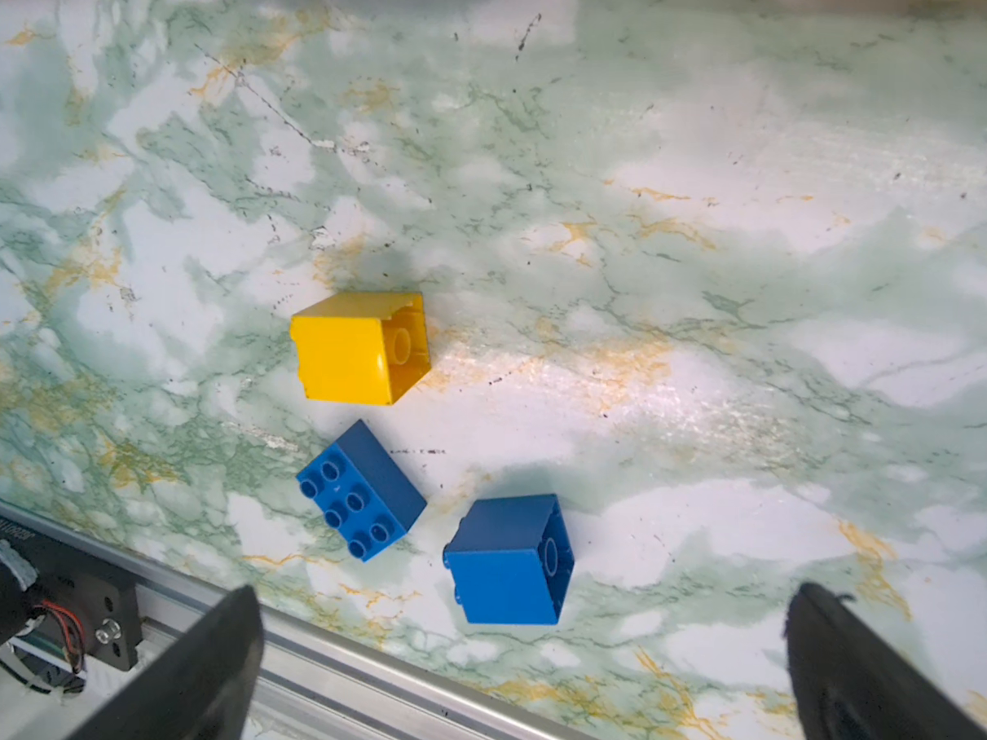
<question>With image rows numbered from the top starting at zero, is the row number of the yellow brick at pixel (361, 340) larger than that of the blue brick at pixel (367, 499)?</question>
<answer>No.</answer>
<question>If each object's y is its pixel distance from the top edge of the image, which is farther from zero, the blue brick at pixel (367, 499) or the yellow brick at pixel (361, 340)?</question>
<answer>The blue brick.</answer>
